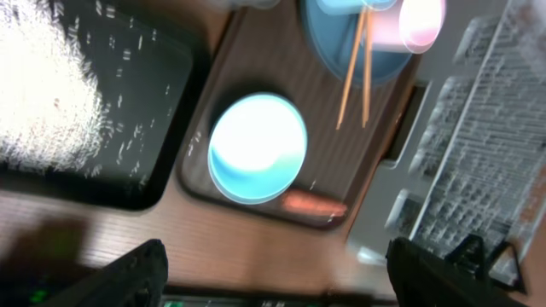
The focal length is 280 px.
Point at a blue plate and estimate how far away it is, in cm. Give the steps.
Position in the image: (258, 136)
Opposite edges: (239, 202), (274, 95)
Size in the image = sqrt((274 - 239)**2 + (202 - 95)**2) = 113 px
Physical size ~ 13.0 cm
Distance from the camera = focal length * physical size / size in the image = 280 * 13.0 / 113 = 32.2 cm
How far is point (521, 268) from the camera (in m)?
0.39
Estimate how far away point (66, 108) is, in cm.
25.8
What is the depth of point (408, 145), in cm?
45.0
